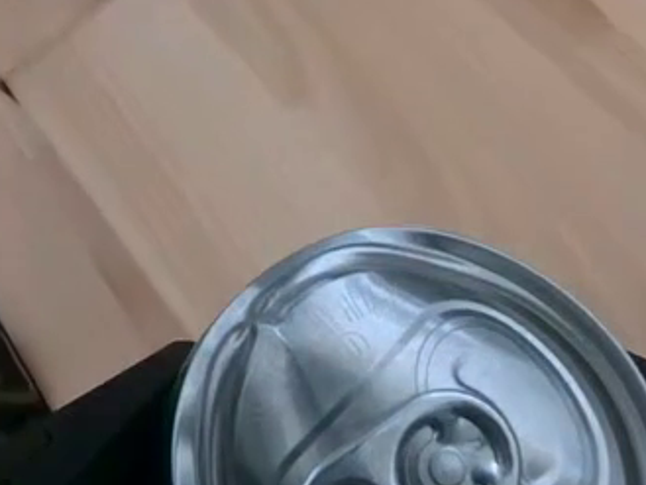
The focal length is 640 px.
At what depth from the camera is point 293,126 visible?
277mm

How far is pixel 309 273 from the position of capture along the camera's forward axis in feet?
0.25

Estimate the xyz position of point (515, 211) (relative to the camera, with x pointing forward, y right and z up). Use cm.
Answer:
(24.8, 7.6, 1.2)

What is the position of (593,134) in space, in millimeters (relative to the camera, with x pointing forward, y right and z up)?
(252, 109, 43)

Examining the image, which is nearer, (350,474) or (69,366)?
(350,474)

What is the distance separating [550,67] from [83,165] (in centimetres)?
21.1

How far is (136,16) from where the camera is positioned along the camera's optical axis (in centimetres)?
31.1

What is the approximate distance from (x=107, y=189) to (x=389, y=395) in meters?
0.25

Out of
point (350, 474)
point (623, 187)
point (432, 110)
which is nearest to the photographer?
point (350, 474)

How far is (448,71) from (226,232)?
0.12 m

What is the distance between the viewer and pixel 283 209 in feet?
0.88

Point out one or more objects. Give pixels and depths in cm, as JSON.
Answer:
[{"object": "silver-topped can", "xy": [429, 419], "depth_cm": 6.7}]

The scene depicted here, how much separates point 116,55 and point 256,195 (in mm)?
105

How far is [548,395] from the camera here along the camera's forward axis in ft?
0.23

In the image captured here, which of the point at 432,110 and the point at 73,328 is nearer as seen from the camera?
the point at 432,110

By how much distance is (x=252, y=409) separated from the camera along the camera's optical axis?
0.07m

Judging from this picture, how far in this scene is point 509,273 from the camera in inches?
3.05

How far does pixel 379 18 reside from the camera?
0.28 m
